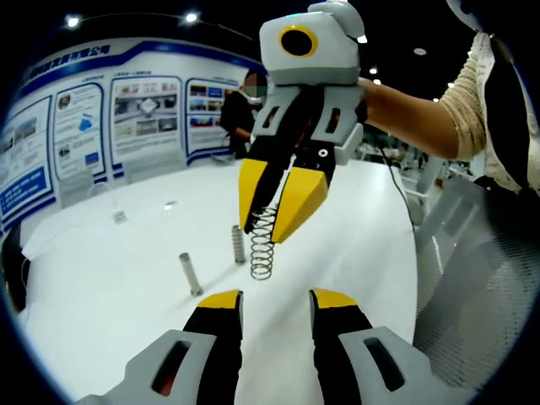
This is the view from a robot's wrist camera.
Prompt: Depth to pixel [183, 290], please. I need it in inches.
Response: It's about 7.4 in away.

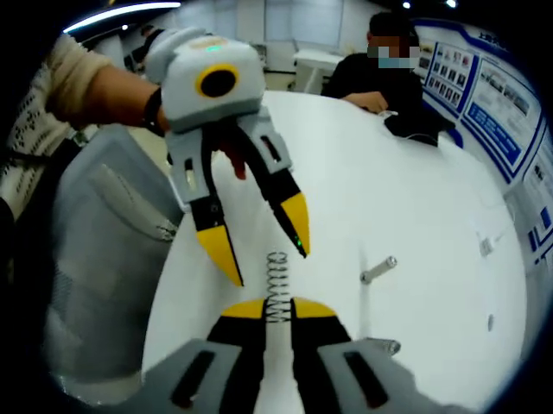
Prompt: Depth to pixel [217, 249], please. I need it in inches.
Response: It's about 4.5 in away.

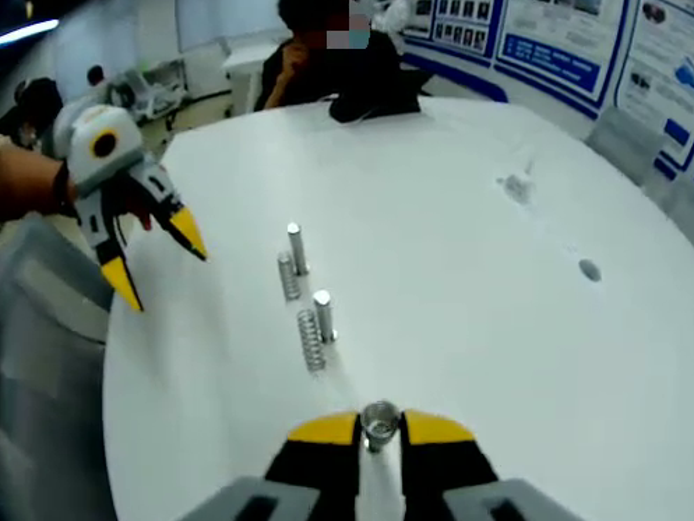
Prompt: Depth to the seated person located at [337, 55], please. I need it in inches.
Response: It's about 26.3 in away.

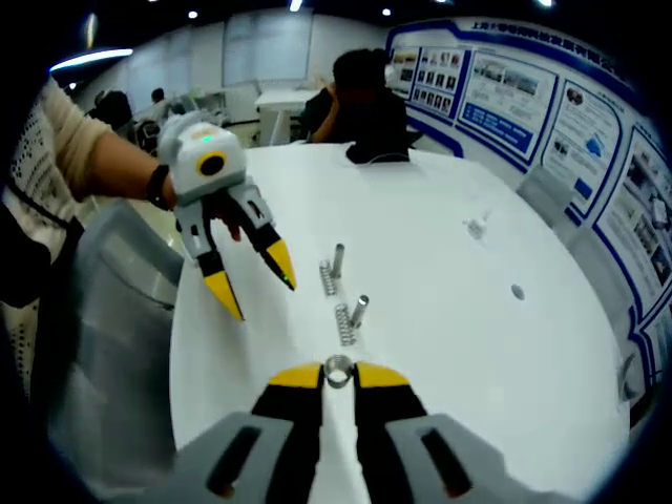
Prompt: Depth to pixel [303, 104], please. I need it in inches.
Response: It's about 63.3 in away.

